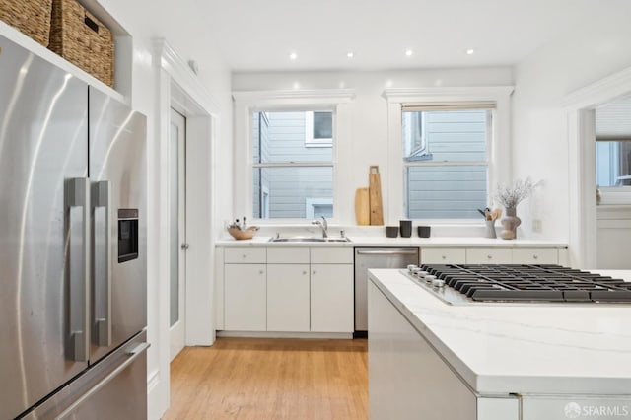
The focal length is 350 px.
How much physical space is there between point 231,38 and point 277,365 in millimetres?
2765

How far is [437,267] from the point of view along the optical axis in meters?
1.39

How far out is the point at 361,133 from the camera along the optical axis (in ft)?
12.5

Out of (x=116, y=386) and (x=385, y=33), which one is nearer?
(x=116, y=386)

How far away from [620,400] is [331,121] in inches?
143

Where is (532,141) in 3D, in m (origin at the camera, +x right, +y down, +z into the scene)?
(2.12, -0.67, 3.42)

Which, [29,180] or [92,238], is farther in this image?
[92,238]

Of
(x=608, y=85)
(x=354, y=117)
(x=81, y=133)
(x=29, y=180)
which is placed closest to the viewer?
(x=29, y=180)

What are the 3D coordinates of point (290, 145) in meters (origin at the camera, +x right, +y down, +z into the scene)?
(-0.28, -0.71, 3.88)

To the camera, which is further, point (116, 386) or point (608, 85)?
point (608, 85)

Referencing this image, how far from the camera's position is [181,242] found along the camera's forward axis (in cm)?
293

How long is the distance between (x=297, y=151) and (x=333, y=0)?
161 centimetres

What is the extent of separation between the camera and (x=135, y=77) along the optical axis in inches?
67.4

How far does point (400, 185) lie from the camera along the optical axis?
379 cm

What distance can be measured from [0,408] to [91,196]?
62 cm

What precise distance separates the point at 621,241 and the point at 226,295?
3.52 meters

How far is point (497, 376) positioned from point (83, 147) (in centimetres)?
130

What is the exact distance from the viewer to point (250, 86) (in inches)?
149

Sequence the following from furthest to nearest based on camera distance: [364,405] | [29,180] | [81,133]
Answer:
[364,405], [81,133], [29,180]

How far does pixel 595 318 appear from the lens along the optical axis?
30.5 inches

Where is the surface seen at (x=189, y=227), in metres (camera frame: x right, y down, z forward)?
(-1.06, 0.15, 2.96)

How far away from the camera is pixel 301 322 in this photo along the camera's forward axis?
3.15 m

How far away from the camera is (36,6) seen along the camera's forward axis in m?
1.11
